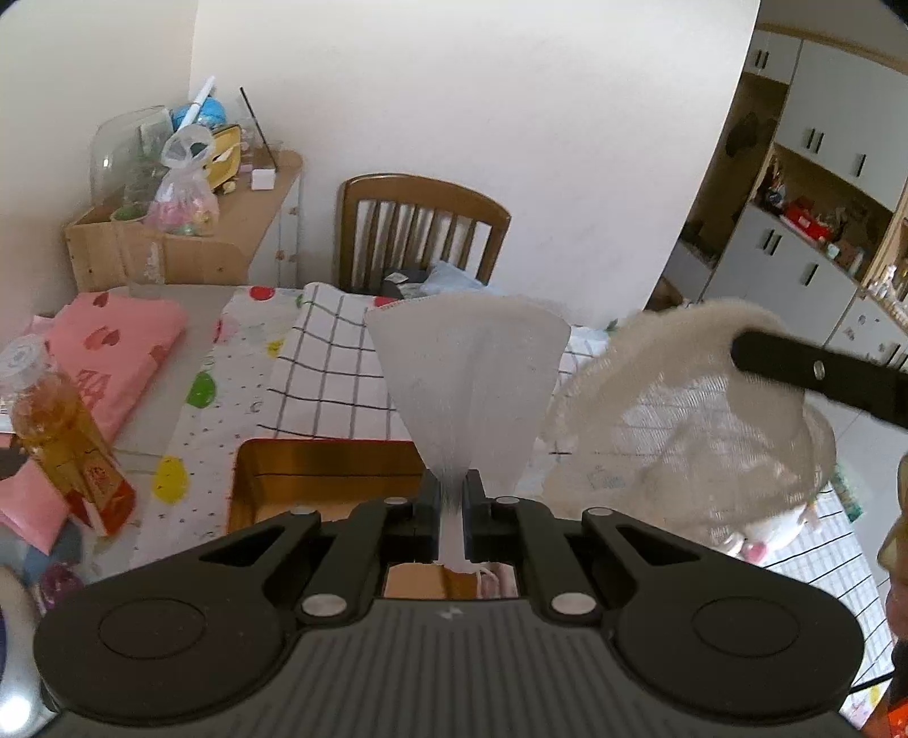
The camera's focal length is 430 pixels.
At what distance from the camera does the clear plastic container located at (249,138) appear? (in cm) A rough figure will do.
85

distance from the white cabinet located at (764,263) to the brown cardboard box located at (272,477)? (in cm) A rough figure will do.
273

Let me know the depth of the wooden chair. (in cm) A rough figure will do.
114

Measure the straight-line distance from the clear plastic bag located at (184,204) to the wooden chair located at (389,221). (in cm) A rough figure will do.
66

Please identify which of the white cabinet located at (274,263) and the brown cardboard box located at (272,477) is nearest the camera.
brown cardboard box

